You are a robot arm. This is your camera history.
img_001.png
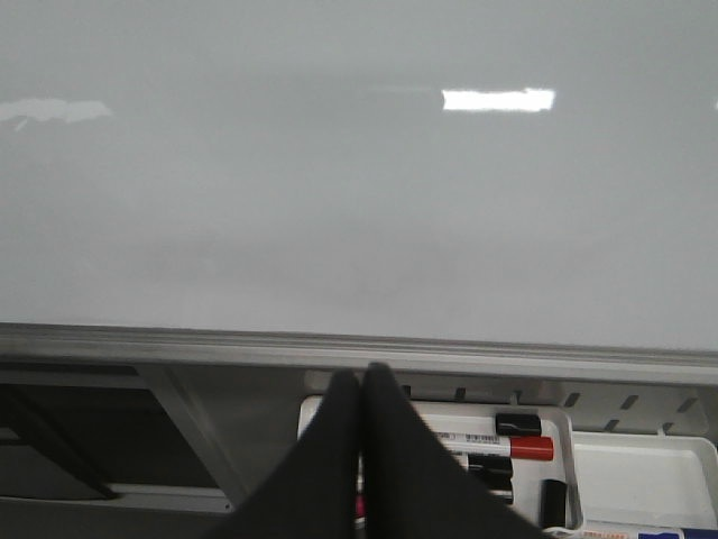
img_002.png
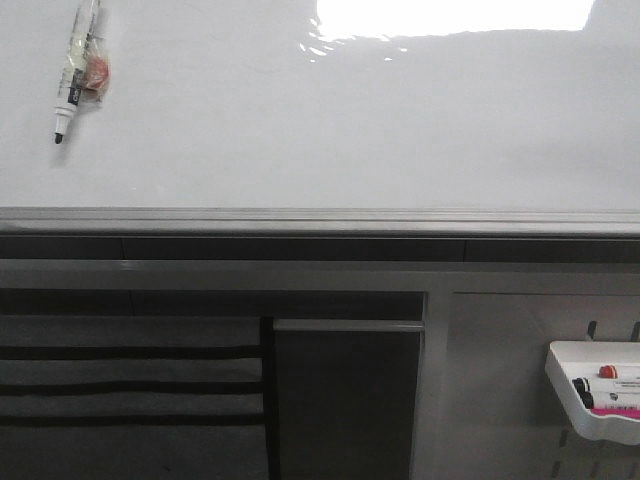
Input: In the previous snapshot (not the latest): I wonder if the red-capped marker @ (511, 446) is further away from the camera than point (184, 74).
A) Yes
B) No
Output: A) Yes
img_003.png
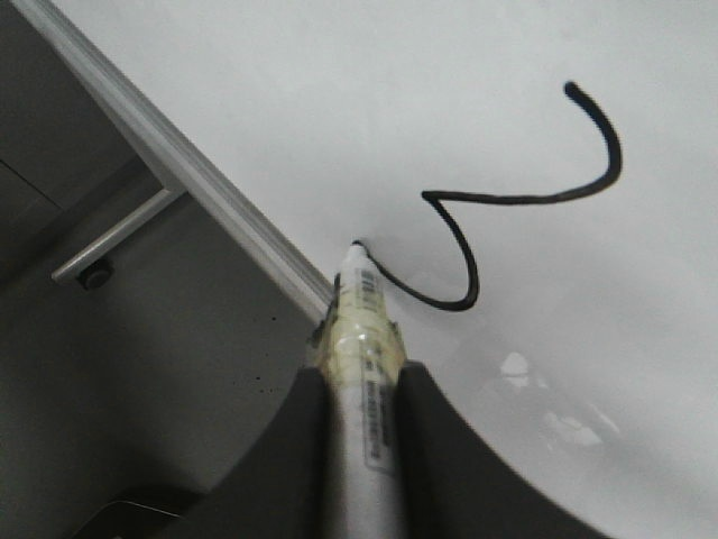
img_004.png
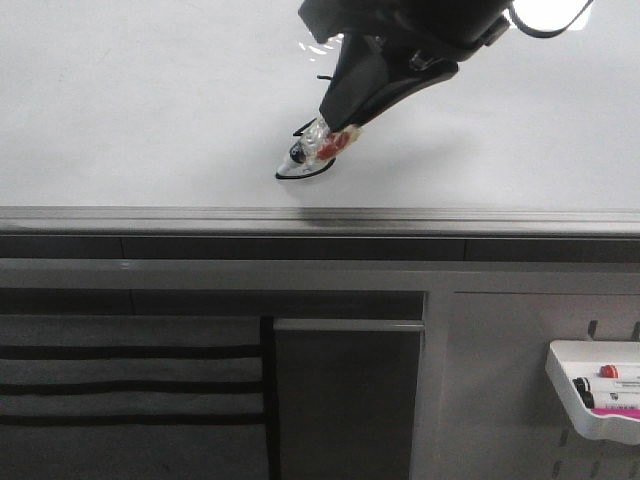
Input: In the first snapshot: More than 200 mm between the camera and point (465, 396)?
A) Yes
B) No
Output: A) Yes
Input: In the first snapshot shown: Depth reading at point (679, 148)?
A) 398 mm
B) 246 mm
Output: B) 246 mm
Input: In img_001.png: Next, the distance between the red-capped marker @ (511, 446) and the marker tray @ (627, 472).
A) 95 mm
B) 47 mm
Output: A) 95 mm
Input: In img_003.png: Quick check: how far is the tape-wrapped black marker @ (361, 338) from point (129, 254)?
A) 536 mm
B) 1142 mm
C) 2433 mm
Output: B) 1142 mm
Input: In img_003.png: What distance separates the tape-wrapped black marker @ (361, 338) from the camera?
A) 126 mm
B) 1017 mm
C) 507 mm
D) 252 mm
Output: A) 126 mm
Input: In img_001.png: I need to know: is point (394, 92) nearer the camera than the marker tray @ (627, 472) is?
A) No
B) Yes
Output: B) Yes
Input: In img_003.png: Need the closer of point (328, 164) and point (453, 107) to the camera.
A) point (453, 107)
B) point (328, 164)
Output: A) point (453, 107)
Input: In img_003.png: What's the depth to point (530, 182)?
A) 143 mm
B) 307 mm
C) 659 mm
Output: A) 143 mm
